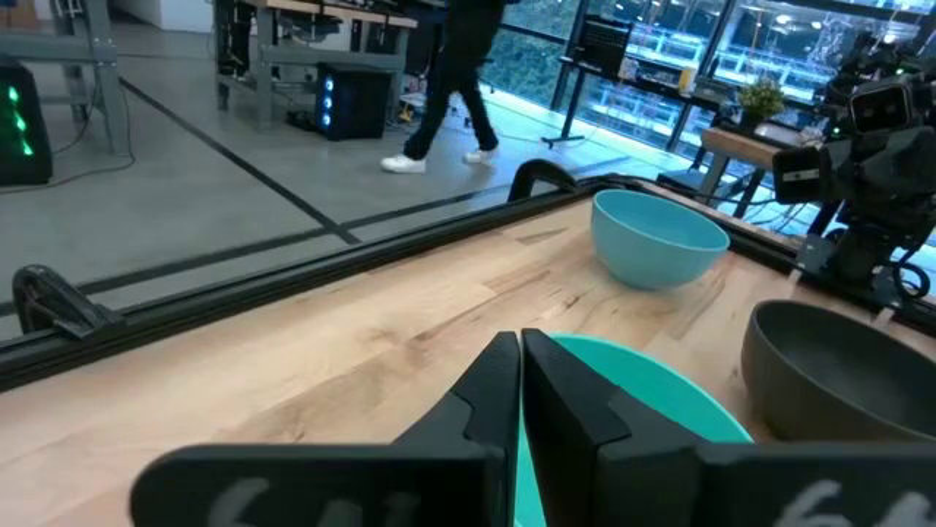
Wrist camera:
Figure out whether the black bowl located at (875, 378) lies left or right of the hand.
Right.
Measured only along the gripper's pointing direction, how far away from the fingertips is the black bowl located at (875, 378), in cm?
21.4 cm or so.
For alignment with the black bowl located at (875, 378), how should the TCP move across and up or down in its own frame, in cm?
You'd move 29.8 cm to the right and 14.7 cm down.
